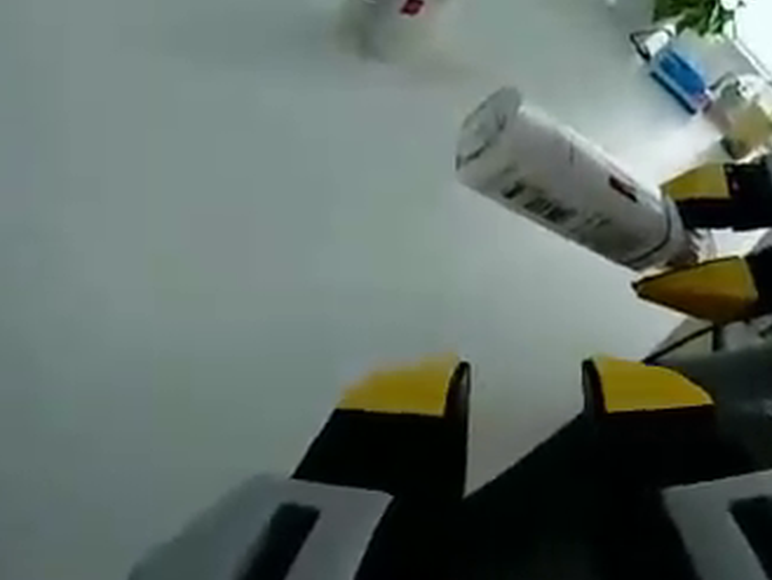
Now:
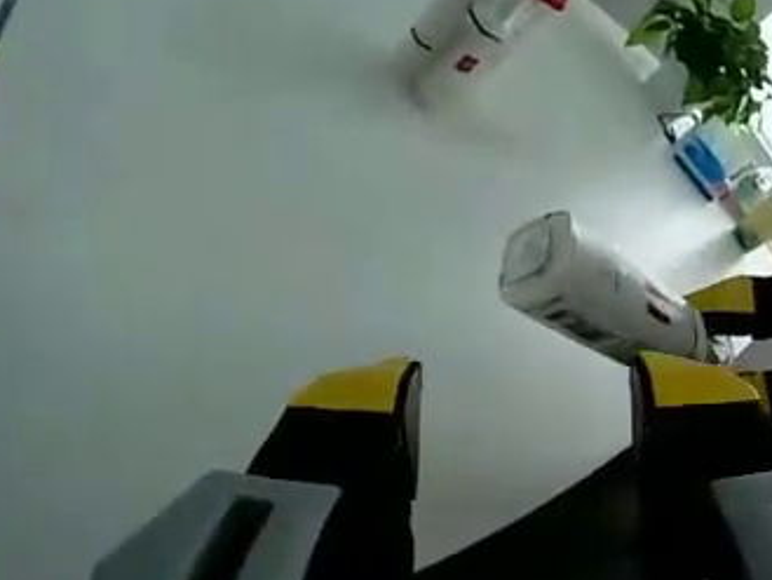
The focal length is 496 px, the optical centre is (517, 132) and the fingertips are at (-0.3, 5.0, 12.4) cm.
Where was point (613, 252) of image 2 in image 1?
[567, 131]
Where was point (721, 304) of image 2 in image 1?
[694, 190]
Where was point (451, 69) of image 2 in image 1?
[398, 13]
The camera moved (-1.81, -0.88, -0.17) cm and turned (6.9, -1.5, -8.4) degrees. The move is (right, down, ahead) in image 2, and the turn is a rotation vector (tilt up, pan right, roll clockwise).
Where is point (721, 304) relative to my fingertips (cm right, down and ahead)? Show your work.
Same point in image 1: (694, 190)
Lens distortion: too large to triangulate
Depth by eye: about 19.1 cm
Right of the camera: about 8.8 cm
Down from the camera: about 7.4 cm
From the fingertips = (right, down, depth) - fingertips = (8.8, 7.4, 19.1) - (-0.3, 5.0, 12.4) = (9.1, 2.4, 6.7) cm
Between the fingers? no
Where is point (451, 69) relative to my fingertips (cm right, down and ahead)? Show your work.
Same point in image 1: (398, 13)
Lens distortion: too large to triangulate
Depth by eye: about 36.9 cm
Right of the camera = (x - centre x) * depth / focal length = (451 - 517) * 36.9 / 496 = -4.9 cm
Down from the camera = (y - centre y) * depth / focal length = (69 - 132) * 36.9 / 496 = -4.7 cm
From the fingertips = (right, down, depth) - fingertips = (-4.9, -4.7, 36.9) - (-0.3, 5.0, 12.4) = (-4.6, -9.7, 24.5) cm
Between the fingers? no
